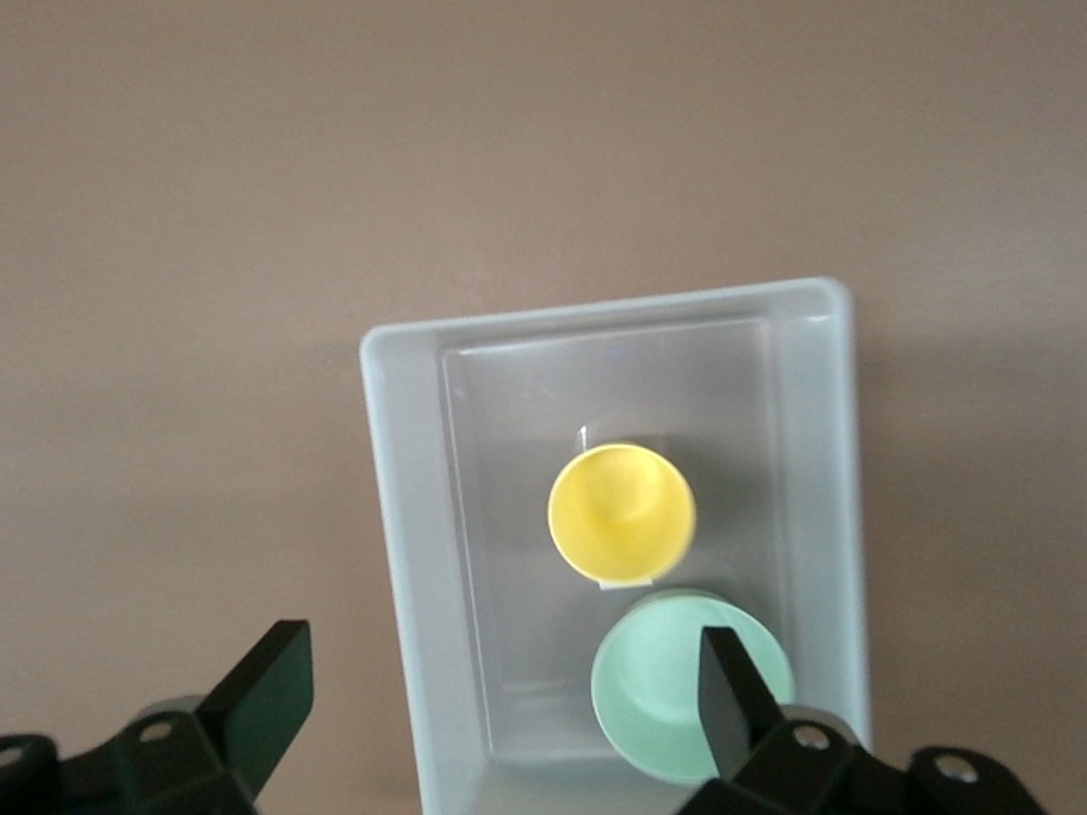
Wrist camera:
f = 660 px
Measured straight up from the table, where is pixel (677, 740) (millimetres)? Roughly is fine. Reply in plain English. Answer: It's 19 mm up.
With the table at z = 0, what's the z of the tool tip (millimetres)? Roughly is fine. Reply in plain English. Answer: The tips are 262 mm up.
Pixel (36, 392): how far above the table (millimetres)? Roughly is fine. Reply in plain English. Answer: Its height is 0 mm.
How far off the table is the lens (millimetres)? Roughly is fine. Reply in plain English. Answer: It's 417 mm up.
